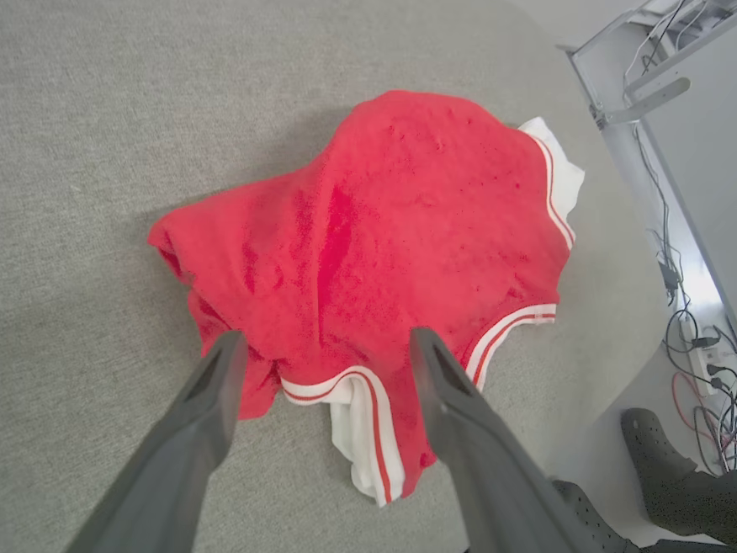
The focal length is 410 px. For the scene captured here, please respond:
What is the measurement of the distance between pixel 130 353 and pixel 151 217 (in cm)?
7.1

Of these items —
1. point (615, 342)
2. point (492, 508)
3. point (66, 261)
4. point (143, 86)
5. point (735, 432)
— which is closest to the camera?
point (492, 508)

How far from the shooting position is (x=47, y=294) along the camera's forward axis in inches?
6.92

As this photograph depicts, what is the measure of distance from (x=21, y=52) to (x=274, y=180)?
155 mm

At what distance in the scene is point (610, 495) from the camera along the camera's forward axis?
936 mm

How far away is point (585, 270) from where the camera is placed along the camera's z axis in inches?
17.42

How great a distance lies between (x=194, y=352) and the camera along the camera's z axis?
0.205 metres

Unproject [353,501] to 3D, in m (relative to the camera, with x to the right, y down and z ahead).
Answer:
(-0.009, 0.132, 0.242)

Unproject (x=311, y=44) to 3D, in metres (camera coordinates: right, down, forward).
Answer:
(-0.043, -0.178, 0.308)

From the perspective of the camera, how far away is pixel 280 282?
18.3 cm

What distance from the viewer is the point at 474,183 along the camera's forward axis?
0.297m

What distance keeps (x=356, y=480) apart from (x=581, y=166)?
1.389ft

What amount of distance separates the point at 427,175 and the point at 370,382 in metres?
0.136

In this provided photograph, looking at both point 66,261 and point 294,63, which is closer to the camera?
point 66,261

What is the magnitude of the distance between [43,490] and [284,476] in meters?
0.111

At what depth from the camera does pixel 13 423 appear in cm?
16.0

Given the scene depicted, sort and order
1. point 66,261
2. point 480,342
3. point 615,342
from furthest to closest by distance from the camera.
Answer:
point 615,342
point 480,342
point 66,261

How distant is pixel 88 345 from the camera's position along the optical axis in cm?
18.1

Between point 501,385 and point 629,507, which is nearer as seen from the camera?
point 501,385

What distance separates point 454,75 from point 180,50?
0.251 metres

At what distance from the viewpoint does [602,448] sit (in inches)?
38.26

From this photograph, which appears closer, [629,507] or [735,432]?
[629,507]

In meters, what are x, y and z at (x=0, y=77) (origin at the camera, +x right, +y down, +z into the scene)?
(-0.189, -0.103, 0.189)
